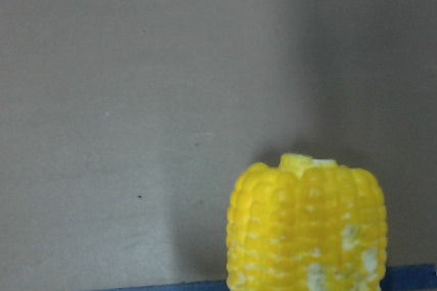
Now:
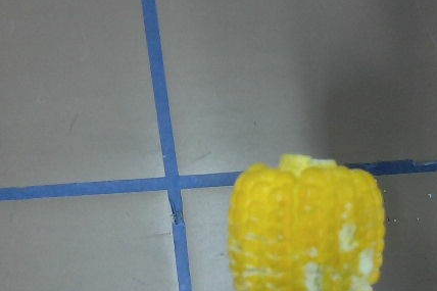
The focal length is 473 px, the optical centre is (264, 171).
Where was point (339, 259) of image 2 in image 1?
moved
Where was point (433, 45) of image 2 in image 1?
out of view
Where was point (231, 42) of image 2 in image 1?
[94, 46]
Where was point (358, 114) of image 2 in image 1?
hidden
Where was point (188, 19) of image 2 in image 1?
[13, 3]
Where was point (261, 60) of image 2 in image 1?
[153, 80]
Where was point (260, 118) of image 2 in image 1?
[151, 189]
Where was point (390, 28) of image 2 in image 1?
[388, 25]
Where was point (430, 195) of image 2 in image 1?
out of view
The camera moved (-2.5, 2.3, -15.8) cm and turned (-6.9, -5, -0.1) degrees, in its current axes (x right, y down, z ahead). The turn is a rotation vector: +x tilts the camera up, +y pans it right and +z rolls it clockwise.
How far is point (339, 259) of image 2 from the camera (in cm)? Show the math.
Same point in image 1: it moved, so can't triangulate
Depth ≈ 13.9 cm
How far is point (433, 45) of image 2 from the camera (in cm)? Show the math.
Same point in image 1: out of view, so can't triangulate
Depth ≈ 32.3 cm
